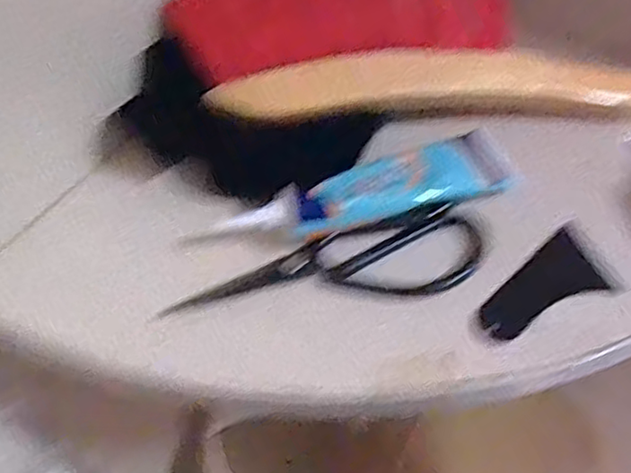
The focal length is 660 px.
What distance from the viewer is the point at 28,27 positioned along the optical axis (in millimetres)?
419

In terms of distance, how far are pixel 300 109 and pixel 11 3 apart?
186 mm

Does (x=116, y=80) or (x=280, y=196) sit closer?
(x=280, y=196)

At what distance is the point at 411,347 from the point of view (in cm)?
36.9

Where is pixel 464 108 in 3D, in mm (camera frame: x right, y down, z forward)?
(98, -84, 437)

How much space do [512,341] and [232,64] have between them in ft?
0.83

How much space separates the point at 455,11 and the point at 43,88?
27.7 centimetres

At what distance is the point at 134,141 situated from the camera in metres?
0.45

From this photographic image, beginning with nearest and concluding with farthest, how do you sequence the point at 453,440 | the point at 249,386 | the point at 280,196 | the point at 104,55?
the point at 249,386, the point at 280,196, the point at 104,55, the point at 453,440

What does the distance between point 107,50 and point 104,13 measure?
24 millimetres

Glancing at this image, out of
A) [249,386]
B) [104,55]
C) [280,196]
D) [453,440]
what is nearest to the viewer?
[249,386]

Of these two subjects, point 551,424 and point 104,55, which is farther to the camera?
point 551,424

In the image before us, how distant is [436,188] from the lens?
415mm

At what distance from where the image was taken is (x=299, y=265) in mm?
393

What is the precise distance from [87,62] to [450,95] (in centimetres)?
23.6

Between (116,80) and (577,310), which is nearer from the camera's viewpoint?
(577,310)

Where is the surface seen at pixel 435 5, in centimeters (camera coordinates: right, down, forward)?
(8.2, -15.7, 45.5)

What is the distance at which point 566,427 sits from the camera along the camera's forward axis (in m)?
0.74

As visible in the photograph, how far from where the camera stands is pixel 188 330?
0.37m

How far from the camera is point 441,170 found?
0.42m

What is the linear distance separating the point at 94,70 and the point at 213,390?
0.23m

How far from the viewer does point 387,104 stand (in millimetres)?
440

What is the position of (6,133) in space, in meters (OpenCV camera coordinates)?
(-0.188, -0.063, 0.412)
